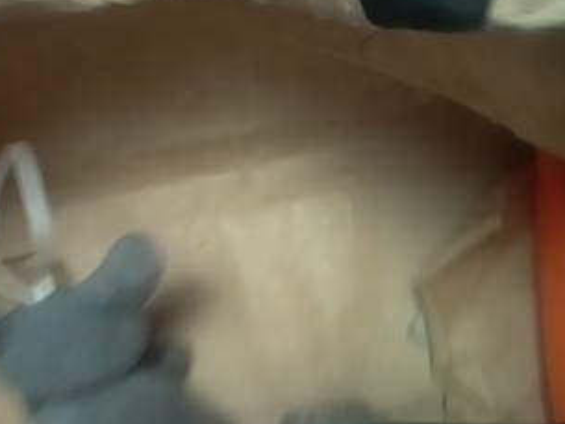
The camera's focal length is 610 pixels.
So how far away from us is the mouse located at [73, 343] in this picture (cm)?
About 13.3 cm from the camera.
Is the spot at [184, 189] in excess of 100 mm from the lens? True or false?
true
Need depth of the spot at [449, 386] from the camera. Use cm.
Roughly 16.8 cm from the viewpoint.
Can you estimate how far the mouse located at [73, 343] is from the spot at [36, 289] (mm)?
About 50 mm, straight-line.
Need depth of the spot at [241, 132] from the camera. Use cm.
Around 17.8 cm.
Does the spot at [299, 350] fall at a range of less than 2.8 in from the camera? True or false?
false
